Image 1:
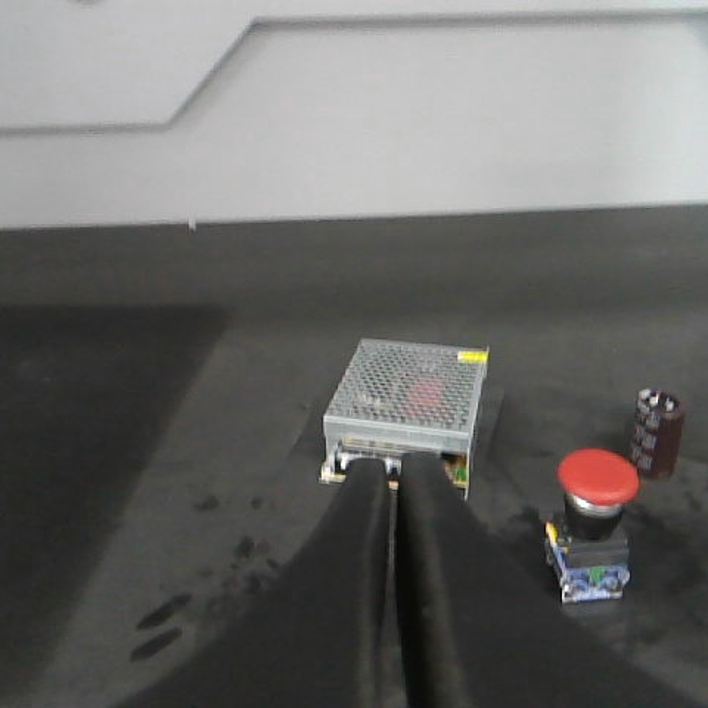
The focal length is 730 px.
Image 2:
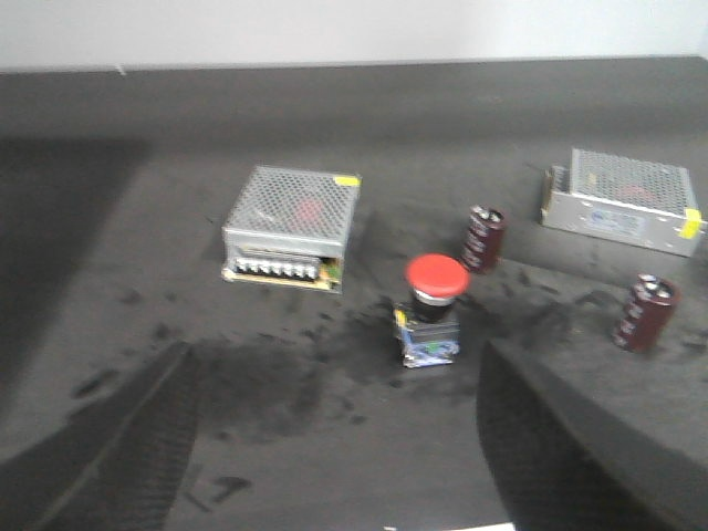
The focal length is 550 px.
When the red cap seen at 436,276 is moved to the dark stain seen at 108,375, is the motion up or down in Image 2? Down.
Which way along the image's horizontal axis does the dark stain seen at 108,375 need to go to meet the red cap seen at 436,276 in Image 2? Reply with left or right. Right.
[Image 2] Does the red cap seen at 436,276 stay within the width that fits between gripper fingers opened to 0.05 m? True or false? True.
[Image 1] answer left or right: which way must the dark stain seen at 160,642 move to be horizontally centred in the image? Right.
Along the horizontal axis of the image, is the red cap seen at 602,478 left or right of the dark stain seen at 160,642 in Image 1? Right.
